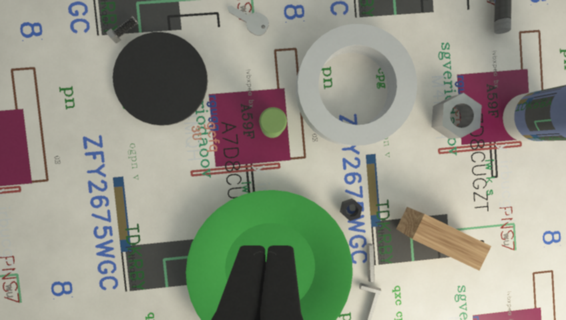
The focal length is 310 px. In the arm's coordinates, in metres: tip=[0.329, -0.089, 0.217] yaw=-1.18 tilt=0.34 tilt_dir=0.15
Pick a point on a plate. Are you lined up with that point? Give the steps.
Plate: at (266, 229)
Spot straight below the gripper: (268, 193)
Offset right in the image ≈ -0.002 m
Offset up in the image ≈ -0.039 m
Image right, in the arm's axes = (cos(yaw), sin(yaw)) = (cos(-1.18), sin(-1.18)) = (0.381, -0.925)
Image up, in the arm's axes = (-sin(yaw), cos(yaw)) = (0.925, 0.381)
Move = offset right × image right + offset up × image up = -0.002 × (0.381, -0.925) + (-0.039) × (0.925, 0.381) = (-0.037, -0.013) m
Goal = tip + move = (0.329, -0.089) + (-0.037, -0.013) = (0.292, -0.102) m
Distance to move = √((-0.037)² + (-0.013)²) = 0.039 m
Lined up (within 0.02 m)? 0.039 ≥ 0.02, so no
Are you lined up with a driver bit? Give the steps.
Driver bit: at (370, 262)
Spot straight below the gripper: (268, 193)
Offset right in the image ≈ 0.105 m
Offset up in the image ≈ -0.076 m
Image right, in the arm's axes = (cos(yaw), sin(yaw)) = (cos(-1.18), sin(-1.18)) = (0.381, -0.925)
Image up, in the arm's axes = (-sin(yaw), cos(yaw)) = (0.925, 0.381)
Move = offset right × image right + offset up × image up = 0.105 × (0.381, -0.925) + (-0.076) × (0.925, 0.381) = (-0.030, -0.126) m
Goal = tip + move = (0.329, -0.089) + (-0.030, -0.126) = (0.299, -0.215) m
Distance to move = √((-0.030)² + (-0.126)²) = 0.130 m
Lined up (within 0.02 m)? 0.130 ≥ 0.02, so no
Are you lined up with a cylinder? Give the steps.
Cylinder: at (273, 122)
Spot straight below the gripper: (268, 193)
Offset right in the image ≈ 0.005 m
Offset up in the image ≈ 0.065 m
Image right, in the arm's axes = (cos(yaw), sin(yaw)) = (cos(-1.18), sin(-1.18)) = (0.381, -0.925)
Image up, in the arm's axes = (-sin(yaw), cos(yaw)) = (0.925, 0.381)
Move = offset right × image right + offset up × image up = 0.005 × (0.381, -0.925) + 0.065 × (0.925, 0.381) = (0.062, 0.020) m
Goal = tip + move = (0.329, -0.089) + (0.062, 0.020) = (0.391, -0.069) m
Distance to move = √(0.062² + 0.020²) = 0.065 m
Lined up (within 0.02 m)? 0.065 ≥ 0.02, so no
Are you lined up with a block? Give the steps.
Block: at (443, 238)
Spot straight below the gripper: (268, 193)
Offset right in the image ≈ 0.164 m
Offset up in the image ≈ -0.043 m
Image right, in the arm's axes = (cos(yaw), sin(yaw)) = (cos(-1.18), sin(-1.18)) = (0.381, -0.925)
Image up, in the arm's axes = (-sin(yaw), cos(yaw)) = (0.925, 0.381)
Move = offset right × image right + offset up × image up = 0.164 × (0.381, -0.925) + (-0.043) × (0.925, 0.381) = (0.023, -0.168) m
Goal = tip + move = (0.329, -0.089) + (0.023, -0.168) = (0.352, -0.257) m
Distance to move = √(0.023² + (-0.168)²) = 0.170 m
Lined up (within 0.02 m)? 0.170 ≥ 0.02, so no
